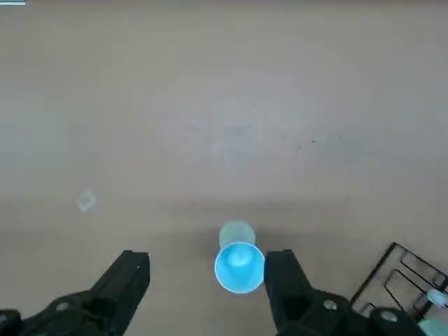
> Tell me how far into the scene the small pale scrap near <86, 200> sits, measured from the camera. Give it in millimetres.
Approximately 570 mm
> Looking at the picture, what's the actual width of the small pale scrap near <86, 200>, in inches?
Approximately 1.8 in
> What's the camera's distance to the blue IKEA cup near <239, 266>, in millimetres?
Approximately 490 mm
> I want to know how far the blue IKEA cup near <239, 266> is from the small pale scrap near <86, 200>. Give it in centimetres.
Approximately 34.8 cm
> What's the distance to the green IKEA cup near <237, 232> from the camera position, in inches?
Approximately 19.7 in
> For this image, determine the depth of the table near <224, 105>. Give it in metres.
Approximately 0.547 m
